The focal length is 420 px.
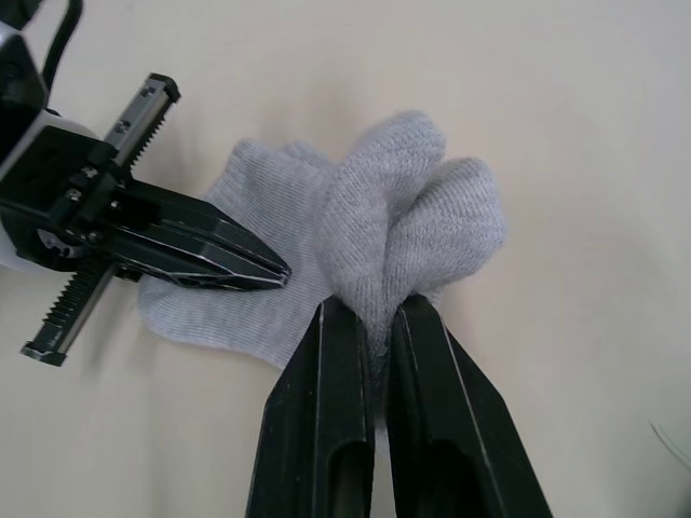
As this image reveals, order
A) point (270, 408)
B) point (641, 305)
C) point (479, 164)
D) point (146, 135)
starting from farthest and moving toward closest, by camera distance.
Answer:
point (146, 135), point (641, 305), point (479, 164), point (270, 408)

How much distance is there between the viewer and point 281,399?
0.064 metres

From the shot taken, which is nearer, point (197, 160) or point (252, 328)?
point (252, 328)

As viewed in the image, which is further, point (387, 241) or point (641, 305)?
point (641, 305)

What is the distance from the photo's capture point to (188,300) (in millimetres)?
163

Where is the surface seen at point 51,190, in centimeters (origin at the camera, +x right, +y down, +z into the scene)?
(-9.6, -2.2, 13.7)

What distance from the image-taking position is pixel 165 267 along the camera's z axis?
14.6 centimetres

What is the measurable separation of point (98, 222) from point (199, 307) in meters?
0.046

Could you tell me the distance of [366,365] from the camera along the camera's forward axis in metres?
0.068

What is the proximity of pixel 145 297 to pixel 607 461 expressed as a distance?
6.58 inches

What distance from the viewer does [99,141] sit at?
15.0 centimetres

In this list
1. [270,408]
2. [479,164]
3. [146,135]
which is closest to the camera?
[270,408]

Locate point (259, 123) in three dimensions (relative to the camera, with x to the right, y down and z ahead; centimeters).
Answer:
(-4.4, -6.8, 21.5)

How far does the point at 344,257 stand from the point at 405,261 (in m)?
0.012

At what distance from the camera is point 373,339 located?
77mm

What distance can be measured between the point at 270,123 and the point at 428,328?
0.556ft

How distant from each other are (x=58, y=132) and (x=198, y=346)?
0.308 ft

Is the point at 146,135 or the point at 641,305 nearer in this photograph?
the point at 641,305

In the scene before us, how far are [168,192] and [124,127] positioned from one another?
3.3 centimetres

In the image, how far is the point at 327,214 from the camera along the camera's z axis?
0.277ft

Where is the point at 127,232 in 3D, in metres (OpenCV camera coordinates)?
(-0.078, -0.009, 0.151)

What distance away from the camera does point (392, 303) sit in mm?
79

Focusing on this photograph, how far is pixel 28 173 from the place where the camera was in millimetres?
139
